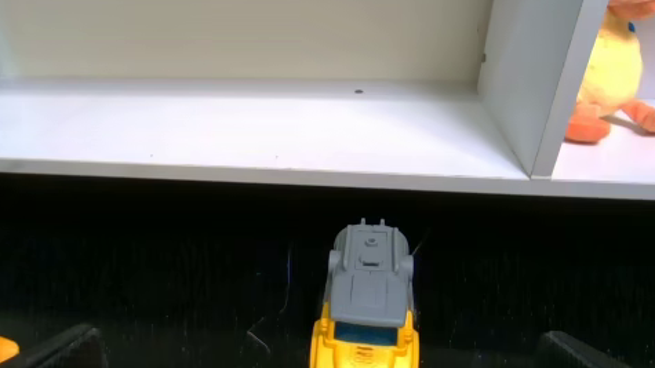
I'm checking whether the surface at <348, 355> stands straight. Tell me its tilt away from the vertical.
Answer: 57 deg
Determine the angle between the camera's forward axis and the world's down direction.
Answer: 60 deg
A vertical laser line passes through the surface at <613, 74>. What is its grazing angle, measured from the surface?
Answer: 24 deg
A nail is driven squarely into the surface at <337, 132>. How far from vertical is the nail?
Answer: 1 deg
